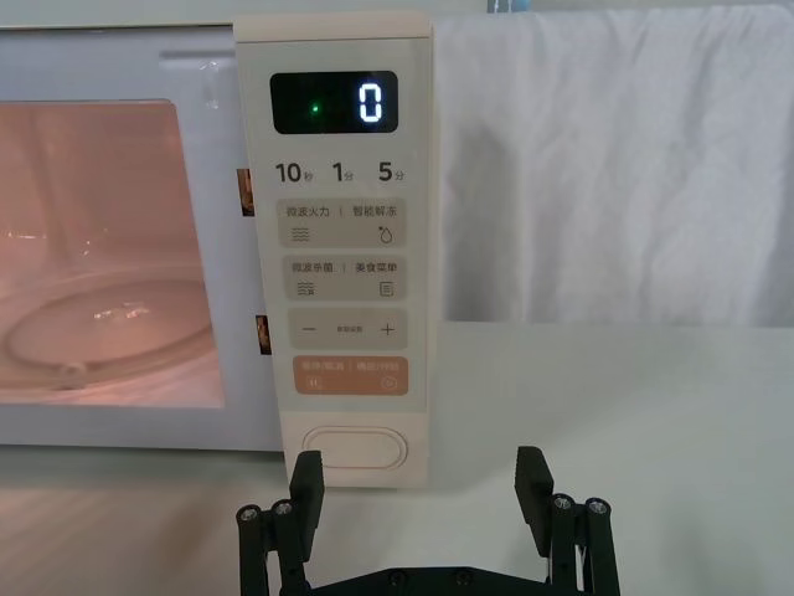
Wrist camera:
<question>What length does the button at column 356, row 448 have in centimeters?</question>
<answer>5.7</answer>
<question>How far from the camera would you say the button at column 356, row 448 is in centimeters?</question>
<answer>26.8</answer>
